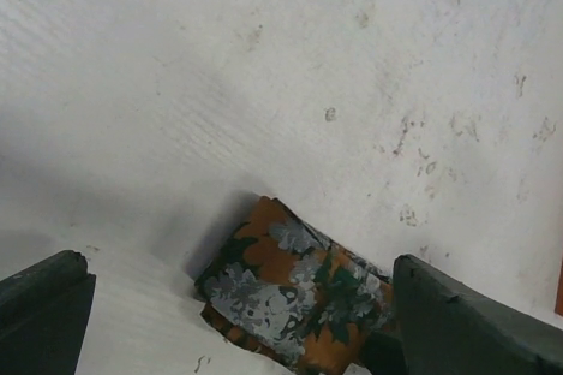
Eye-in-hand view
Input: is the fabric at column 299, row 298 over 3 cm wide
(Y/N)
Output: Y
